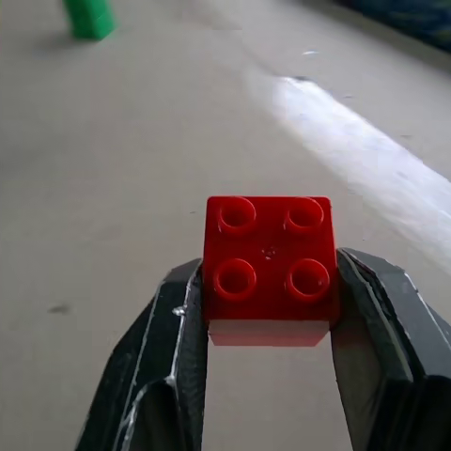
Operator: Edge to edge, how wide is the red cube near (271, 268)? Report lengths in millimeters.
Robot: 30 mm.
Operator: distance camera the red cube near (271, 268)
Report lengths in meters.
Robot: 0.086 m.
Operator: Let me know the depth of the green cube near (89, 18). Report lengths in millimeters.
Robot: 320 mm.
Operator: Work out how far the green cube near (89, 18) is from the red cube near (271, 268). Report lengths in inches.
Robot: 13.2 in.
